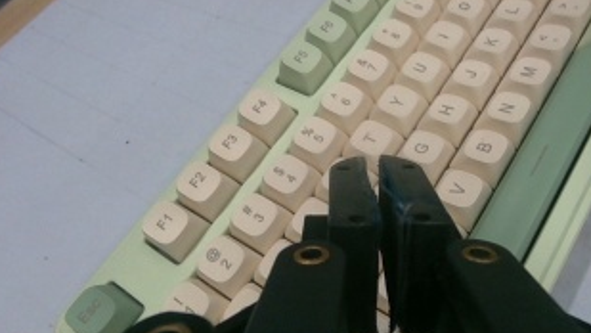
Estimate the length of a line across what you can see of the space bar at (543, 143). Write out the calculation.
True size ≈ 1.6 cm
Edges: (528, 135), (572, 158)
Size in the image = sqrt((572 - 528)^2 + (158 - 135)^2) = 50 px
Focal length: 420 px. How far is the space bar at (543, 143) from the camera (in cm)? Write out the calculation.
Distance from the camera = focal length * true size / size in the image = 420 * 1.6 / 50 = 13.4 cm
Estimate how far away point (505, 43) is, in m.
0.162
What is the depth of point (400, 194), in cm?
9.4
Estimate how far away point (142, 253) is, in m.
0.155
